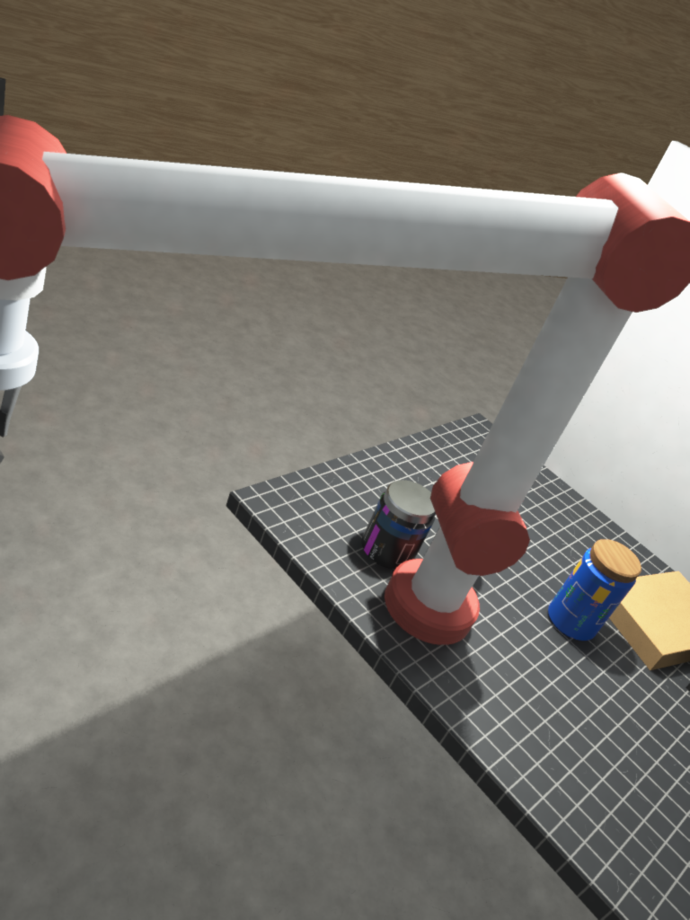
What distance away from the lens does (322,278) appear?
4.028m

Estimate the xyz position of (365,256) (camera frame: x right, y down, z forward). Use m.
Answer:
(0.017, -0.168, 0.655)

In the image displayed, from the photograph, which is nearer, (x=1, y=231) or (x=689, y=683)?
(x=1, y=231)

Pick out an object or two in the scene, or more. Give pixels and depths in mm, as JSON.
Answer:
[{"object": "jar", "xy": [594, 589], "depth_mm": 1010}]

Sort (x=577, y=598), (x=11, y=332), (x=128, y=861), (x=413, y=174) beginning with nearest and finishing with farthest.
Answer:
(x=11, y=332) → (x=577, y=598) → (x=128, y=861) → (x=413, y=174)

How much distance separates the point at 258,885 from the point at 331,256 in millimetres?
1431

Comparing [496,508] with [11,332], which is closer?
[11,332]

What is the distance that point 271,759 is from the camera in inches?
73.00

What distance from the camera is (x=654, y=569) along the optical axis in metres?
1.252

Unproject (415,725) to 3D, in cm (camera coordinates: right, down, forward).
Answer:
(18.3, 68.8, 205.9)

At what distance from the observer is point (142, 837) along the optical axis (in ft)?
5.334

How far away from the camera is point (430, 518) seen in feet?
3.335

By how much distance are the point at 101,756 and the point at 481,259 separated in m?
1.484

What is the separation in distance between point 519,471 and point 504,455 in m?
0.023

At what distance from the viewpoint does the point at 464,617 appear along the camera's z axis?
3.211 feet

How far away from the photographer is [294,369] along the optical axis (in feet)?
10.655

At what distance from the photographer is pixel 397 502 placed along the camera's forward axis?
1.008 m

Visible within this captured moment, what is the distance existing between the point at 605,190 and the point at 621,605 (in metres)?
0.607
